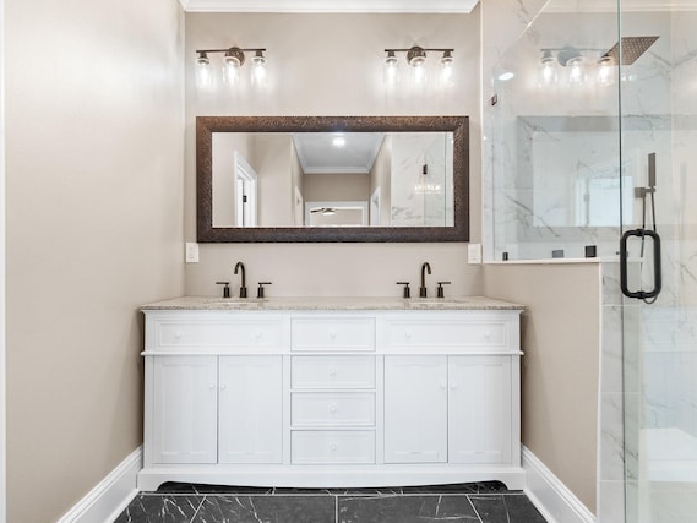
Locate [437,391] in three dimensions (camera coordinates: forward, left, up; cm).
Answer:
(203, -43, -62)

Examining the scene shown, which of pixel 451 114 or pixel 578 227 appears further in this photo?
pixel 451 114

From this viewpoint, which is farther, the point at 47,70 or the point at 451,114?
the point at 451,114

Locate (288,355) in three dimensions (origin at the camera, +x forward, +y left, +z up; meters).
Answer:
(2.00, 0.29, -0.45)

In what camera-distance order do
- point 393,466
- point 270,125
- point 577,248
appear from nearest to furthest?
1. point 577,248
2. point 393,466
3. point 270,125

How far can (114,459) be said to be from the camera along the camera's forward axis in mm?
1791

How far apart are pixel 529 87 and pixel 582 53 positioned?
1.10ft

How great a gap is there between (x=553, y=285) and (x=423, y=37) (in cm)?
171

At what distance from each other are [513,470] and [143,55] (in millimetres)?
2681

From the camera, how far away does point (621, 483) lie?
4.88 ft

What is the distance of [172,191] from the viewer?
7.72 feet

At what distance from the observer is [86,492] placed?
1.58 m

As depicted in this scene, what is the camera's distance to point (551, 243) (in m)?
1.85

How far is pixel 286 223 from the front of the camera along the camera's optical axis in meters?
2.54

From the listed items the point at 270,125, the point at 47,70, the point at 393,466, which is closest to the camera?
the point at 47,70

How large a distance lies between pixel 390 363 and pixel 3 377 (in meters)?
1.46

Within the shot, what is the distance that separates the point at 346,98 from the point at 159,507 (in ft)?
7.70

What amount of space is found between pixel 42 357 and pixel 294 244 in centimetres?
145

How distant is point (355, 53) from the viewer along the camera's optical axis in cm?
257

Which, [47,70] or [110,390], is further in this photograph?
[110,390]

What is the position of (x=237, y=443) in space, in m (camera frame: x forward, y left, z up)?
(1.99, 0.53, -0.87)

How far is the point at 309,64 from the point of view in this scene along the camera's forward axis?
2555 mm

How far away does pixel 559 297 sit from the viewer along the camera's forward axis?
178 cm
